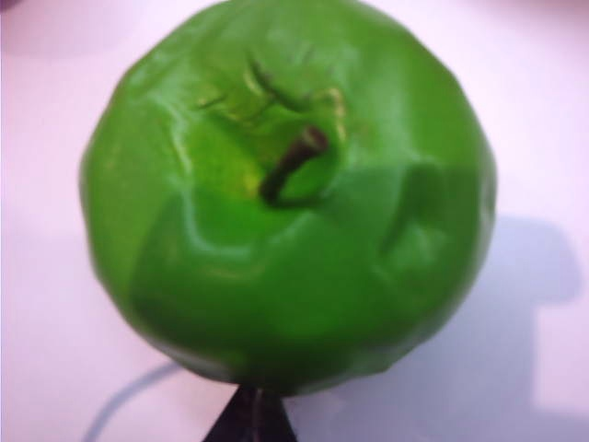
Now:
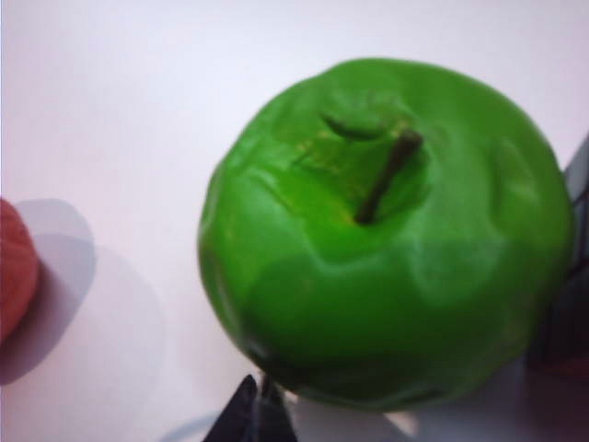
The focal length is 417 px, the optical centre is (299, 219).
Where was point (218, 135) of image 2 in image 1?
out of view
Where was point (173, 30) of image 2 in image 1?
out of view
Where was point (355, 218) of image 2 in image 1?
moved
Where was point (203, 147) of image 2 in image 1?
out of view
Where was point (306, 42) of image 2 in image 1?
out of view
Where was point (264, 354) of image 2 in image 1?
on the gripper
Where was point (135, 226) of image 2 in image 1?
out of view
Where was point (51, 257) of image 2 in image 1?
out of view
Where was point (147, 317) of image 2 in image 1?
out of view
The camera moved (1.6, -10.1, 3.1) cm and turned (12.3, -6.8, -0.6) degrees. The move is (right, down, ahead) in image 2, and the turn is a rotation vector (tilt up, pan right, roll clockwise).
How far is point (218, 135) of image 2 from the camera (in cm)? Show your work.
Same point in image 1: out of view, so can't triangulate
Depth by eye ≈ 17.7 cm
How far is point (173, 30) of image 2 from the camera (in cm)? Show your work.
Same point in image 1: out of view, so can't triangulate
Depth by eye ≈ 20.9 cm
